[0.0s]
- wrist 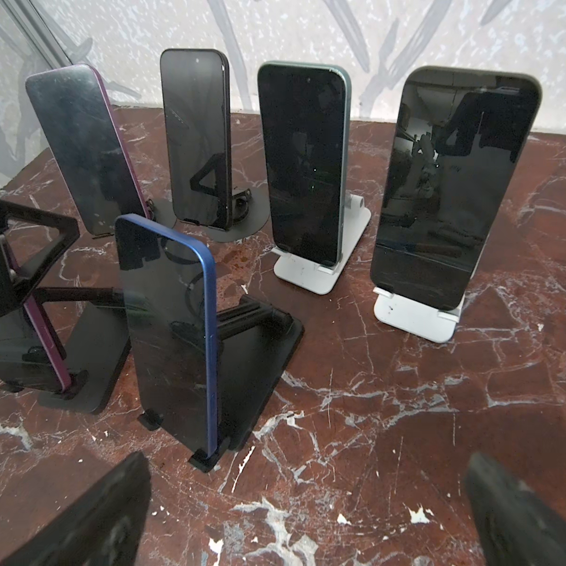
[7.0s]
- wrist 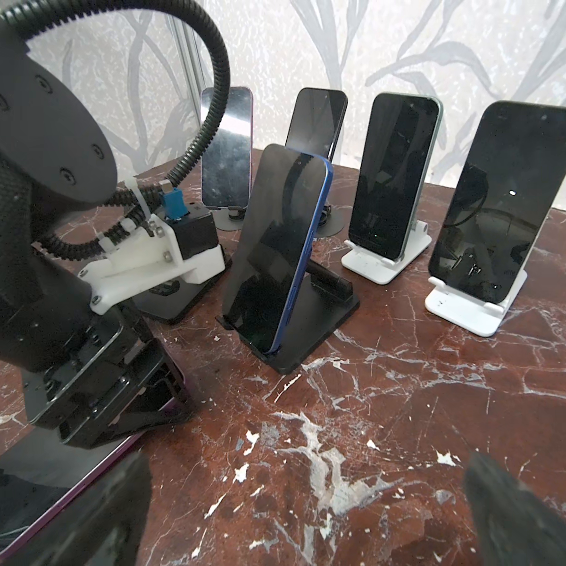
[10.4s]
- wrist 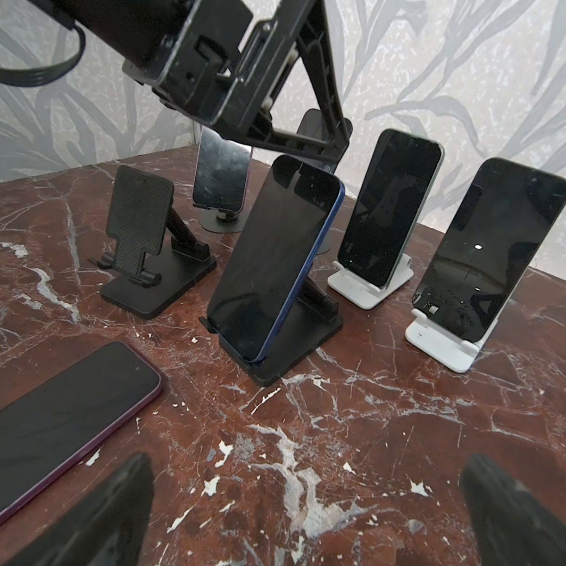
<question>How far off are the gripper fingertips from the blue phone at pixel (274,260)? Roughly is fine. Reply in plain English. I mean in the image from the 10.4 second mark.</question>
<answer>The blue phone at pixel (274,260) sits 168 millimetres from the gripper's fingertips.</answer>
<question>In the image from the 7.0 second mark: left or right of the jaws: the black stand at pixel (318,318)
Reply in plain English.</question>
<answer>To line up with the black stand at pixel (318,318), the gripper must shift right.</answer>
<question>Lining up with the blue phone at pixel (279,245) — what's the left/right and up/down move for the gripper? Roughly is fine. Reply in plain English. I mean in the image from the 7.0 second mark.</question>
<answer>The gripper is lined up with the blue phone at pixel (279,245) once it moves 22 millimetres to the left and 4 millimetres up.</answer>
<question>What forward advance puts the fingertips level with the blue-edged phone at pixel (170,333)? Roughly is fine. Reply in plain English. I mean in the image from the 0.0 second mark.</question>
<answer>Along the tool axis, the blue-edged phone at pixel (170,333) sits beyond the tool tip by 92 millimetres.</answer>
